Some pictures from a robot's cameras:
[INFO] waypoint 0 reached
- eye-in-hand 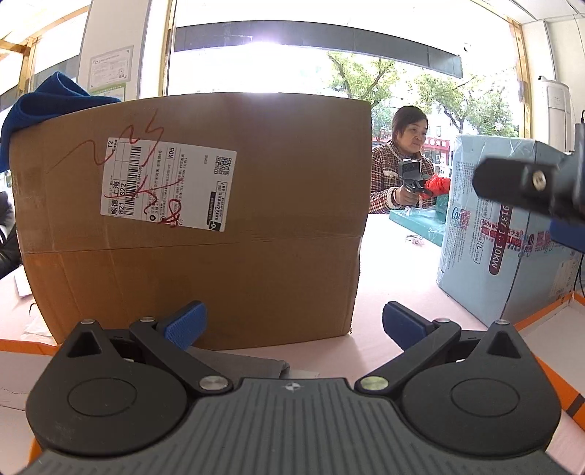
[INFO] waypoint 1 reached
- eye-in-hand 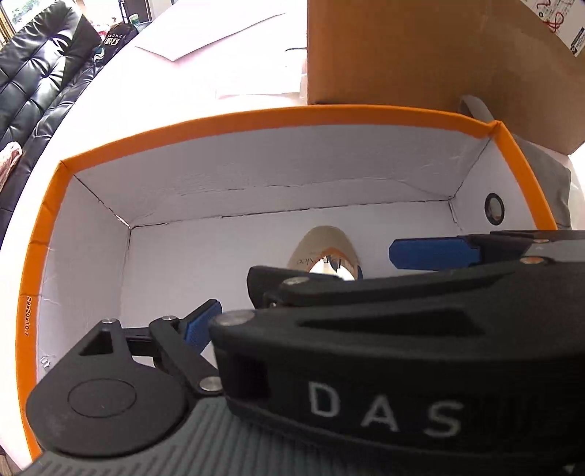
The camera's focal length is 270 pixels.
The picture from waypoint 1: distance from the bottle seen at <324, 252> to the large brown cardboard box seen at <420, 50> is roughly 0.19m
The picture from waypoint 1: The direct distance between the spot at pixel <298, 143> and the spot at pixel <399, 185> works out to 0.09m.
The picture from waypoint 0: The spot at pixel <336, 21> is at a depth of 2.75m.
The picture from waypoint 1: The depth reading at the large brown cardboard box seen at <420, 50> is 0.18m.
